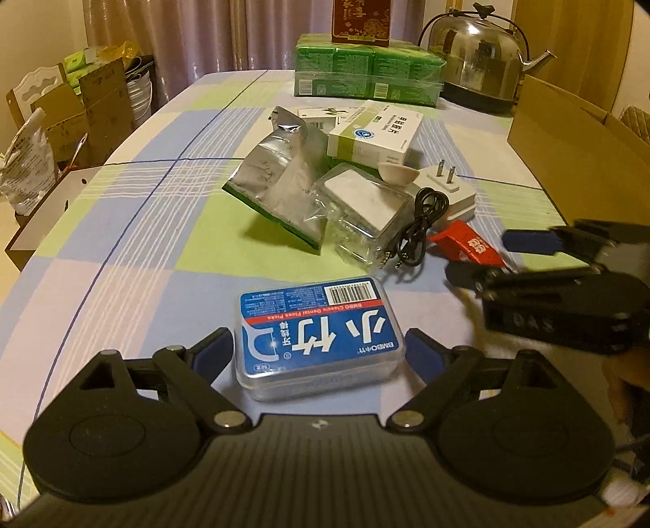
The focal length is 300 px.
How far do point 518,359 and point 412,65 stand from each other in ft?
1.646

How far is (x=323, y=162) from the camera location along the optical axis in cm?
26.0

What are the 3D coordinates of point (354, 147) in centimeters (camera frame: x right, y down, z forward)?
(3.0, -9.6, 25.1)

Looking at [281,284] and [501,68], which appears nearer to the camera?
[281,284]

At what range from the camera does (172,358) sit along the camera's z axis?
86 mm

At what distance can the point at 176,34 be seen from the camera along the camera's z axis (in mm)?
1072

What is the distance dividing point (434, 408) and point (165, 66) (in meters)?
1.711

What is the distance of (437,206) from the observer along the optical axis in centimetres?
22.2

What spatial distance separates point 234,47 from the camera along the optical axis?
1.142 meters

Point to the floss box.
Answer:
(319, 331)

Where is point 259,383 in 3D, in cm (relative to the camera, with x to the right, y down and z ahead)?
(-2.6, 5.5, 12.3)

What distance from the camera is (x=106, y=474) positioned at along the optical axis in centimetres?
3.4

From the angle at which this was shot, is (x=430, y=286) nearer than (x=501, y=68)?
Yes

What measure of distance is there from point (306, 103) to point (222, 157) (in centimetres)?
20.6

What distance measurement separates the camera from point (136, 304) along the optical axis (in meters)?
0.184

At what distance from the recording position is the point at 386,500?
0.038m

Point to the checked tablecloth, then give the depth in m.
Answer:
(134, 252), 0.218 m

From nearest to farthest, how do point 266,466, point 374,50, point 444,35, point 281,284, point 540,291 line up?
point 266,466
point 540,291
point 281,284
point 374,50
point 444,35
